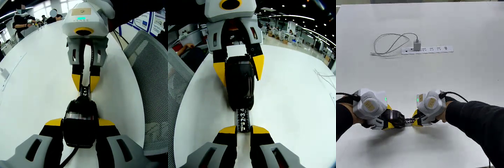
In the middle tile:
- Is it the black tape measure at pixel 240,84 or the spot at pixel 275,51 that's farther from the camera?
- the spot at pixel 275,51
- Can you see whether the spot at pixel 199,68 or the spot at pixel 271,35 is farther from the camera?
- the spot at pixel 271,35
- Who's closer to the camera, the spot at pixel 252,62 or the spot at pixel 266,67?
- the spot at pixel 252,62
- Judging from the image, how far is the spot at pixel 266,67 from the black tape measure at pixel 240,84 in cm?
- 17.5 centimeters
- How much distance separates the camera from the spot at pixel 218,64 in cm?
- 11.4 centimeters
